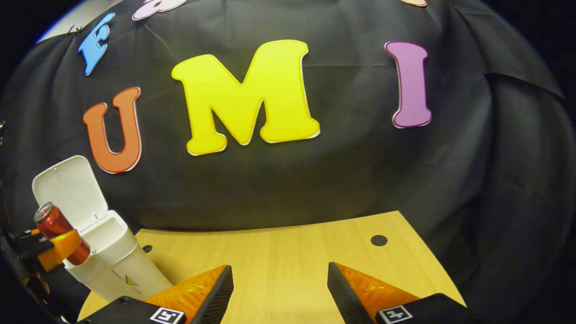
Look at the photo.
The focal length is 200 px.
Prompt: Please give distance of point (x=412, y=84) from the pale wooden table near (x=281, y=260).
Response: 70 centimetres.

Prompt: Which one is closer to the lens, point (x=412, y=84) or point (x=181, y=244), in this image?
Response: Point (x=412, y=84).

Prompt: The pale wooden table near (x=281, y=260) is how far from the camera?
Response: 52 centimetres.

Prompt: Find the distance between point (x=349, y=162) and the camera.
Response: 55 centimetres.

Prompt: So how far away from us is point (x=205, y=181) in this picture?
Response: 56 centimetres.

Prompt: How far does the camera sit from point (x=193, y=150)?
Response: 52 centimetres.

